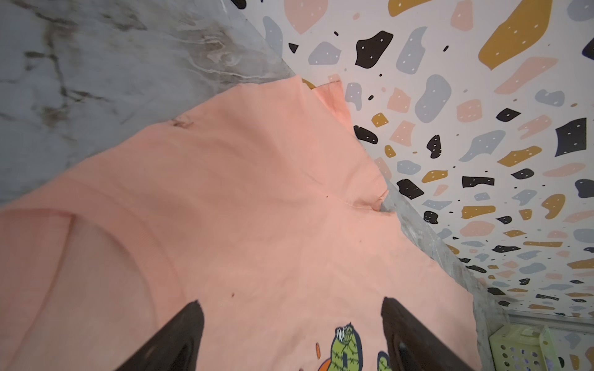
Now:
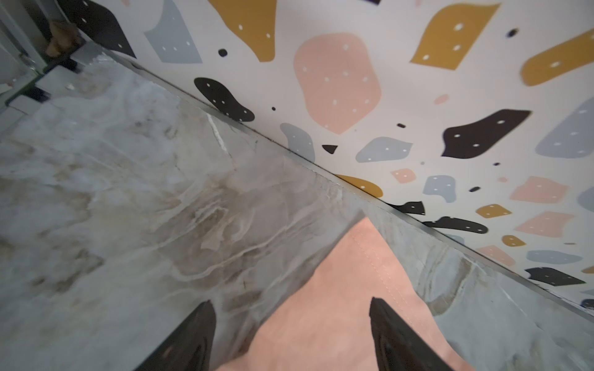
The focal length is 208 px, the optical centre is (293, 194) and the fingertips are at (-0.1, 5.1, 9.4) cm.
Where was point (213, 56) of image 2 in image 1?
out of view
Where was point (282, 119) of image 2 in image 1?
[265, 12]
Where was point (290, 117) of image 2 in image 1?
[271, 11]
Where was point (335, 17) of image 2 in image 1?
out of view
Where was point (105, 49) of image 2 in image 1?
out of view
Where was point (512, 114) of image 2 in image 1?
[385, 34]
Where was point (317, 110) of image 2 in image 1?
[290, 9]
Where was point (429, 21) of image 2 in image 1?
out of view
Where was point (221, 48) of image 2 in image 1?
out of view
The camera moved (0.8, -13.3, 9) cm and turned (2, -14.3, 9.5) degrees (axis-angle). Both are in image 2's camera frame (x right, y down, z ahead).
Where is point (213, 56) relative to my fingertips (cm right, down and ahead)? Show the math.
Match in image 1: out of view, so can't triangulate
Depth by eye: about 13.6 cm
Right of the camera: about -5.2 cm
Down from the camera: about -8.4 cm
Offset = (right, down, depth) - fingertips = (-5.2, -8.4, 13.6) - (-0.1, 5.1, 9.4) = (-5.1, -13.5, 4.2) cm
Is that point where the fingertips would close? no
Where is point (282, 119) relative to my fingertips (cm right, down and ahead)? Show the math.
Match in image 1: (265, 12)
Lens distortion: small, but non-square pixels can throw off triangulation
Depth by eye: about 16.3 cm
Right of the camera: about -0.8 cm
Down from the camera: about -5.5 cm
Offset = (right, down, depth) - fingertips = (-0.8, -5.5, 16.3) - (-0.1, 5.1, 9.4) = (-0.7, -10.6, 6.9) cm
Is that point where the fingertips would close? no
